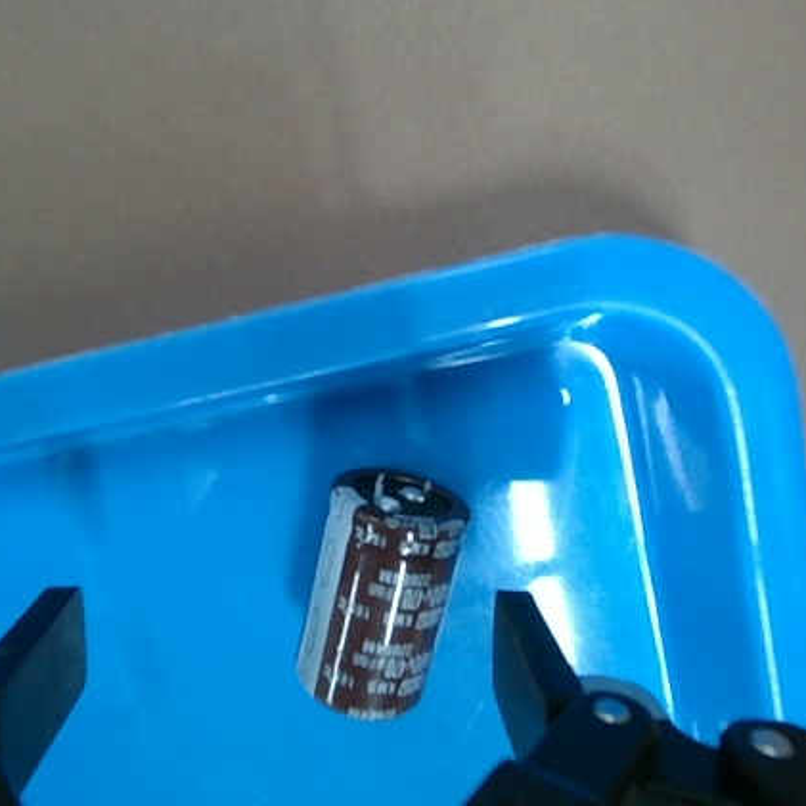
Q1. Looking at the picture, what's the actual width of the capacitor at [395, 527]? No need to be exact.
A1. 28 mm

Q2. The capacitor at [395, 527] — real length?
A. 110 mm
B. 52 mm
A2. B

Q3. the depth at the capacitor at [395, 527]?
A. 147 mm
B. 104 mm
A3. A

